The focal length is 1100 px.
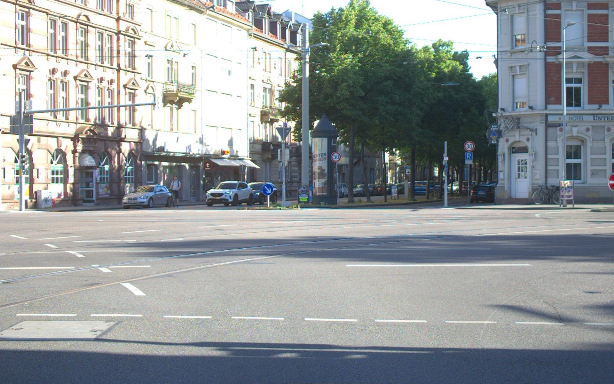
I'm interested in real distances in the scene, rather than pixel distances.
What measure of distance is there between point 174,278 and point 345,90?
53151 mm

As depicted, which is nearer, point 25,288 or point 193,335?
point 193,335

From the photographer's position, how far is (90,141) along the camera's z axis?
68.0m

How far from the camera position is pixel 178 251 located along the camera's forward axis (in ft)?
64.1

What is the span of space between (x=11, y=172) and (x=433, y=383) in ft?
177

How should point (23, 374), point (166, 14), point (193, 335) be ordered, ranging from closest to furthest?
1. point (23, 374)
2. point (193, 335)
3. point (166, 14)

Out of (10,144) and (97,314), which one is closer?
(97,314)

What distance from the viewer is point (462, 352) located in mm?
9225

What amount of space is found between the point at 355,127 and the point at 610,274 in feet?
194

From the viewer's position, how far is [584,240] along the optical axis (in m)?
23.0

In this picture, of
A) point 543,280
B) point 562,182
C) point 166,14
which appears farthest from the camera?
point 166,14

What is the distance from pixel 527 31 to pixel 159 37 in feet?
96.2

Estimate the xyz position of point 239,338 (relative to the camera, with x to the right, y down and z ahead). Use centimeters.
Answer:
(-58, 132, 965)

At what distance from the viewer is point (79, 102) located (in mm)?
67159

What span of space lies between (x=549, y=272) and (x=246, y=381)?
9118mm

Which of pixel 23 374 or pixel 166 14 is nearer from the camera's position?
pixel 23 374

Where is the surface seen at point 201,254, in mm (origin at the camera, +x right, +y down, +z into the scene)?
(-1791, 1135, 18946)

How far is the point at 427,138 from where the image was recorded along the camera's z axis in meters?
78.8

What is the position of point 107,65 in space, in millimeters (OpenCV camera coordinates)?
(-12756, -7860, 70654)

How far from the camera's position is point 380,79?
6869 cm

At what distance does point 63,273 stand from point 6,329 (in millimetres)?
5408

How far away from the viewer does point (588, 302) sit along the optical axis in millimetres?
12713

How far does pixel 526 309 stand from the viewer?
12.2m
